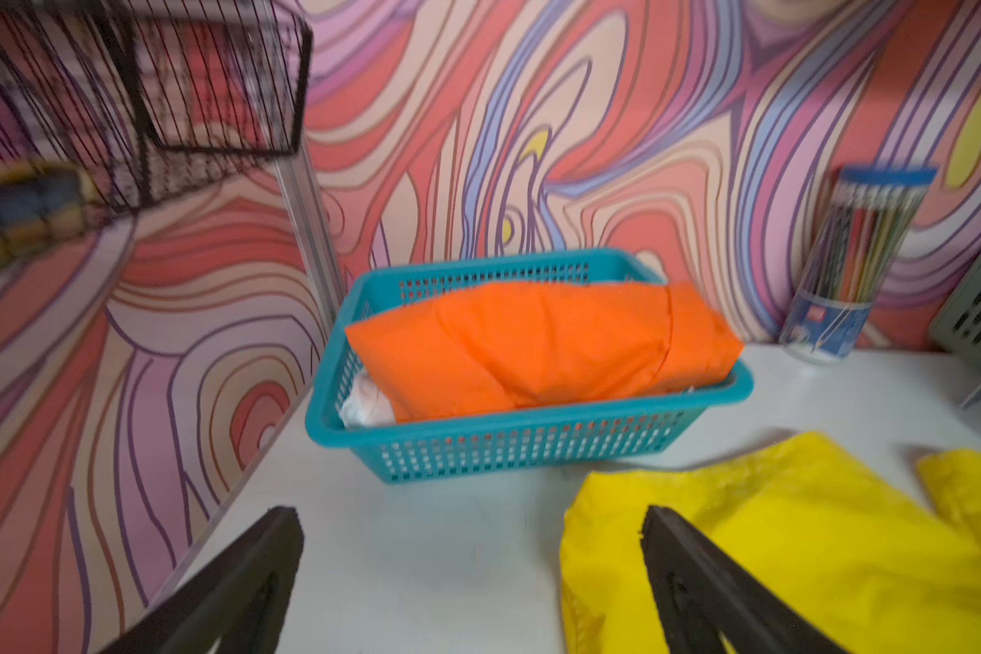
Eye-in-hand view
the fabric located at <515, 344> side relative to gripper (left/right) - Right
the basket located at <621, 428> side relative to gripper (left/right) - Right
gripper advance to level with the basket located at <621, 428> - 17.6 centimetres
